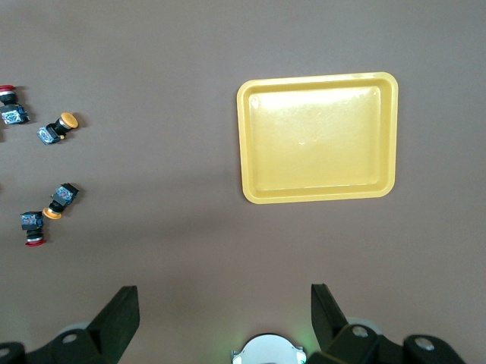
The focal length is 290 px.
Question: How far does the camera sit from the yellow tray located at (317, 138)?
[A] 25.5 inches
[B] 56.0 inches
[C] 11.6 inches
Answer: A

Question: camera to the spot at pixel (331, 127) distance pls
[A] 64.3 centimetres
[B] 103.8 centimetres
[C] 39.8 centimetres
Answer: A

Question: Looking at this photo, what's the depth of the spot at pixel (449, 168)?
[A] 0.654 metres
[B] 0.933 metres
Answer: A

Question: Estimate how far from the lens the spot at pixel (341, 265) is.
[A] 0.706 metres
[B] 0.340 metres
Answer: A

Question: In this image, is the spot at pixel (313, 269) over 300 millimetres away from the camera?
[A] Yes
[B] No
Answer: A

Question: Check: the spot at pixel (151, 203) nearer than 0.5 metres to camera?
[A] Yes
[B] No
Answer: B

